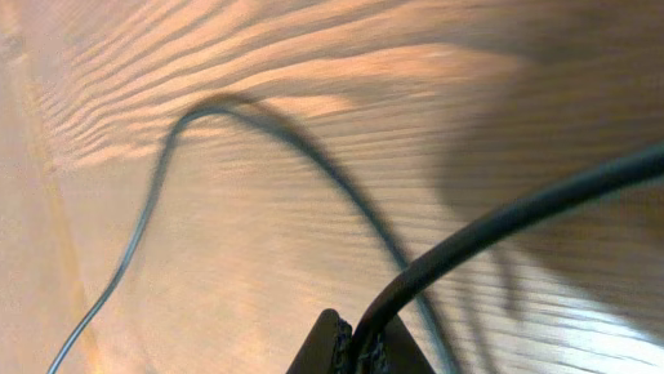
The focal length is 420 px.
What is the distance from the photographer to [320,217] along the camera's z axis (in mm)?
162

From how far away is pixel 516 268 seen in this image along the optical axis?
110 mm

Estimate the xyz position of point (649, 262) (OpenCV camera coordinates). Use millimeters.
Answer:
(70, 17, 88)

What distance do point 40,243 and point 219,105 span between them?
15.30 inches

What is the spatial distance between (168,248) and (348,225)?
0.534 feet

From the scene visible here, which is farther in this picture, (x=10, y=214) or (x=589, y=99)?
(x=10, y=214)

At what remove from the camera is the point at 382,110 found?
13.1 centimetres

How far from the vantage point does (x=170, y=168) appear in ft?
0.806

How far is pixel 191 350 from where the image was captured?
10.84 inches

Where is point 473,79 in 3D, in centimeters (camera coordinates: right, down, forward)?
(3.8, -2.8, 10.9)

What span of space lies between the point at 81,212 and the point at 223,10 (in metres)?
0.299

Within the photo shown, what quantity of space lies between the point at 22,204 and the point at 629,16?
1.771 feet

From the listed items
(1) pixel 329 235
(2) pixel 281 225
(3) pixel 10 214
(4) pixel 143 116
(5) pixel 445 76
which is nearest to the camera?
(5) pixel 445 76

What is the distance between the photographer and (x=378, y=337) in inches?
3.07

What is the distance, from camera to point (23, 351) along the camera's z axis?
1.503 ft

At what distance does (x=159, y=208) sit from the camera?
26.8 cm

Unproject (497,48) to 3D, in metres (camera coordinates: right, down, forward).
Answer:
(0.042, -0.035, 0.103)

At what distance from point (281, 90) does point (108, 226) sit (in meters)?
0.251

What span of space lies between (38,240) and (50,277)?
1.72 inches

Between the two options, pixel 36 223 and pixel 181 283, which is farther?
pixel 36 223

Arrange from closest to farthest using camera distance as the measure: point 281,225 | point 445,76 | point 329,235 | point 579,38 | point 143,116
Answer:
point 579,38 → point 445,76 → point 329,235 → point 281,225 → point 143,116

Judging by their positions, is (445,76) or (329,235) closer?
(445,76)

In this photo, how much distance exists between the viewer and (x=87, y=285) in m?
0.435
